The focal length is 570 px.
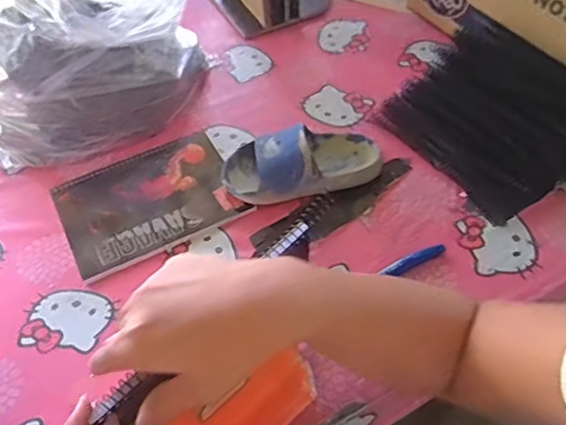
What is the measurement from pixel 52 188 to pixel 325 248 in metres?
0.330

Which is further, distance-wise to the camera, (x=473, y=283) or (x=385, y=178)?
(x=385, y=178)

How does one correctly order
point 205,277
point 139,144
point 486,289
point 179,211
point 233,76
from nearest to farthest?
1. point 205,277
2. point 486,289
3. point 179,211
4. point 139,144
5. point 233,76

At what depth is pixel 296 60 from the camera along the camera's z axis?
81.3cm

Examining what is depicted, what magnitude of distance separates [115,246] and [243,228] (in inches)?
5.44

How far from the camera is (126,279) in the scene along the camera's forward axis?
1.916ft

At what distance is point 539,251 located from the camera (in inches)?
22.95

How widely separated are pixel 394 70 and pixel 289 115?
16.3cm

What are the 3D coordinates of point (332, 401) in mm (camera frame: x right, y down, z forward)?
(42, 163, 489)

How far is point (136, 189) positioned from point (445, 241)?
1.141 feet

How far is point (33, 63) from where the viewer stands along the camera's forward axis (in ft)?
2.089

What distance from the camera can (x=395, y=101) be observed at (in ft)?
2.380

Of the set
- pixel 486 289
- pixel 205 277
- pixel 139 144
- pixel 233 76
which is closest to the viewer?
pixel 205 277

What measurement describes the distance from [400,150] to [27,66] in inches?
17.12

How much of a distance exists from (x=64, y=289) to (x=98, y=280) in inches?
1.41

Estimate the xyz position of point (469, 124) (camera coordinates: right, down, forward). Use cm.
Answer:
(21.1, -9.9, 65.9)

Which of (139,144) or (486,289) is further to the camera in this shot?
(139,144)

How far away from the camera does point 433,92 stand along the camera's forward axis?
0.704 metres

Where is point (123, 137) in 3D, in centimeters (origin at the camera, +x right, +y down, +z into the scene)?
(-19.6, -9.2, 70.2)

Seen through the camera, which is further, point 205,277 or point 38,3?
point 38,3

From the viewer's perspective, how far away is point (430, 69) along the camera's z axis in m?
0.725

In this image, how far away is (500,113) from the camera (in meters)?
0.650

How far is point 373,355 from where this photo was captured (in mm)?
356
